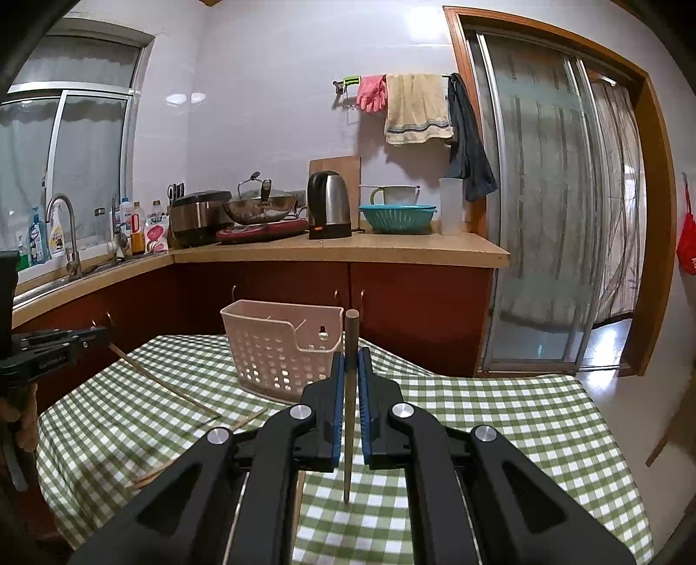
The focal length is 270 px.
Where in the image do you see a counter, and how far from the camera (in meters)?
(348,252), 0.671 meters

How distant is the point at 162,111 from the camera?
1.086 m

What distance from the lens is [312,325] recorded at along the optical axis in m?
0.398

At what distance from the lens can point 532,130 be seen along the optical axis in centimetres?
102.9

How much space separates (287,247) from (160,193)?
1228mm

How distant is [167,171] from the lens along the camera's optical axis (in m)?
1.275

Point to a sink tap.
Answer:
(73, 235)

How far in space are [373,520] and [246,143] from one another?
1.621 metres

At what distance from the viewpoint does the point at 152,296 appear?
0.802 metres

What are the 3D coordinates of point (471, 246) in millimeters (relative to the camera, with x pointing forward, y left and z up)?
(645, -321, 123)

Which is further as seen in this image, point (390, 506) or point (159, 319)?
point (159, 319)

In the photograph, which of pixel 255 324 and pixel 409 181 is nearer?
pixel 255 324

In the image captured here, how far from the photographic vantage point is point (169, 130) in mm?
1189

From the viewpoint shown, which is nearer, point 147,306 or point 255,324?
point 255,324

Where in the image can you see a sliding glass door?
[544, 217]

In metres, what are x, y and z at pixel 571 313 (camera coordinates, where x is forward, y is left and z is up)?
(1.219, -1.368, -0.121)

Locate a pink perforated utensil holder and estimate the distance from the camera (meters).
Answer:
[283, 348], 0.353 meters

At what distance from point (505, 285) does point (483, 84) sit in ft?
3.689

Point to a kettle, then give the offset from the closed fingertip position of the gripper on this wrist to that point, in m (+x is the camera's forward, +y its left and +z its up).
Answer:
(329, 204), offset (0.700, 0.066, 0.322)

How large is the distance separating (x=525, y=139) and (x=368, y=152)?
92.3 centimetres

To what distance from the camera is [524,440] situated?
0.265 meters

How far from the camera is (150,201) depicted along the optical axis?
1.050 m
